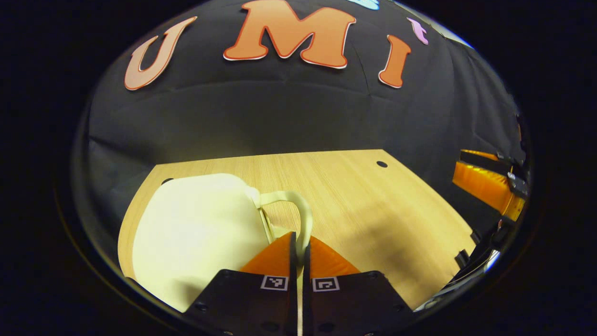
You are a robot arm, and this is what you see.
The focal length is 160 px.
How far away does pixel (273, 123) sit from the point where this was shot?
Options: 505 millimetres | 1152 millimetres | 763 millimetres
505 millimetres

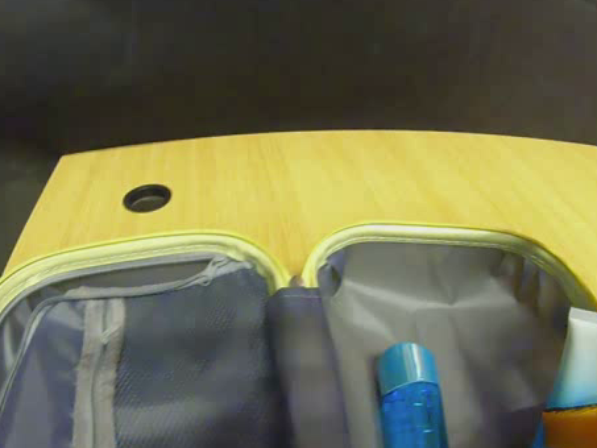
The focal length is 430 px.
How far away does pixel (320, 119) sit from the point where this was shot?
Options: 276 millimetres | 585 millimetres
585 millimetres

